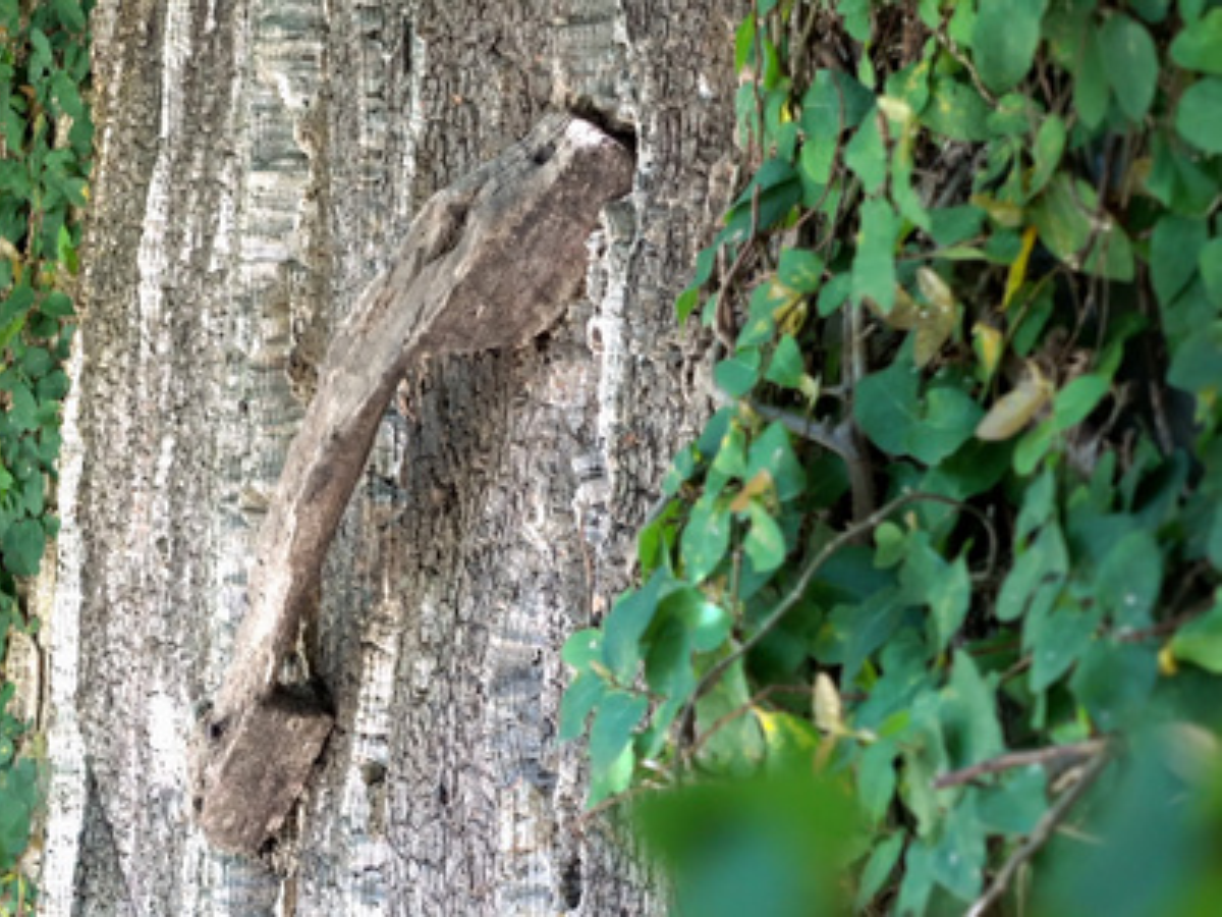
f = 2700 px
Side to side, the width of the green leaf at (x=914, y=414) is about 0.047 meters.
